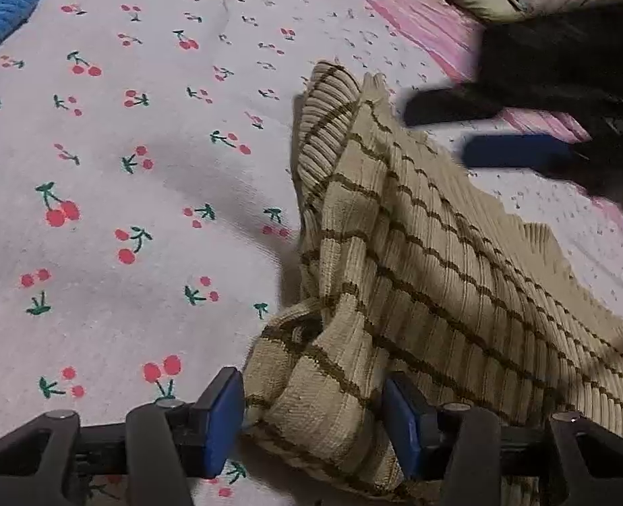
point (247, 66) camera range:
29.4 cm.
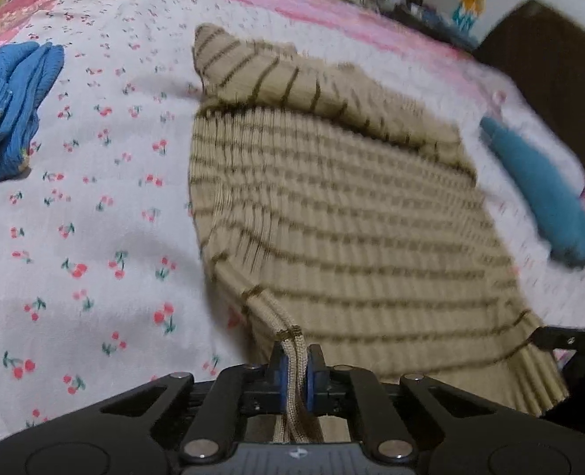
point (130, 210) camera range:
19.8 cm.
